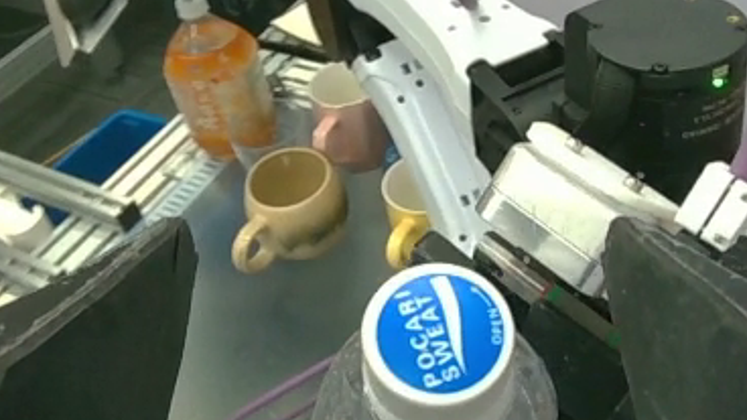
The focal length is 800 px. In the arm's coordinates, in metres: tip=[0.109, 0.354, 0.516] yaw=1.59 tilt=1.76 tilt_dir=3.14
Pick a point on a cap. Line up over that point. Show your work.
Cap: at (437, 325)
Going straight down, the gripper lands at: (401, 277)
Gap right in the image ≈ 0.006 m
Gap up in the image ≈ -0.010 m
Image right, in the arm's axes = (cos(yaw), sin(yaw)) = (cos(1.59), sin(1.59)) = (-0.019, 1.000)
Image up, in the arm's axes = (-sin(yaw), cos(yaw)) = (-1.000, -0.019)
Move = gap right × image right + gap up × image up = 0.006 × (-0.019, 1.000) + (-0.010) × (-1.000, -0.019) = (0.010, 0.006) m
Target = tip + move = (0.109, 0.354) + (0.010, 0.006) = (0.119, 0.360) m
Length of the move = √(0.010² + 0.006²) = 0.012 m
Lined up before the move (within 0.02 m)? 0.012 < 0.02, so yes
